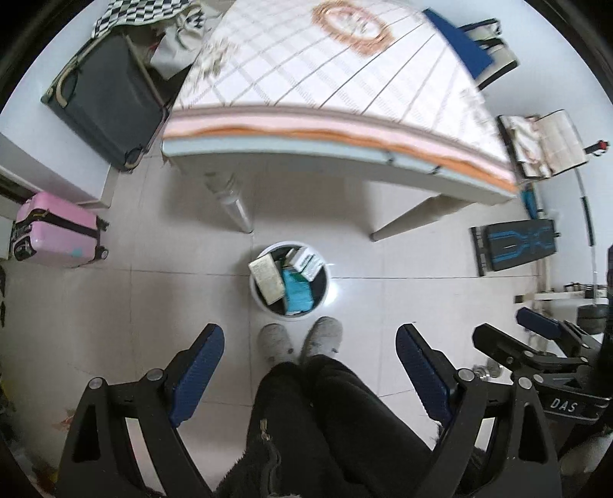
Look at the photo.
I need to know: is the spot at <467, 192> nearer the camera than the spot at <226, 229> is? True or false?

True

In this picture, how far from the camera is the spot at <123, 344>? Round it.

78 centimeters

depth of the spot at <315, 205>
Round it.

98 centimeters

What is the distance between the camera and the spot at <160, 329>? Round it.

82 centimeters

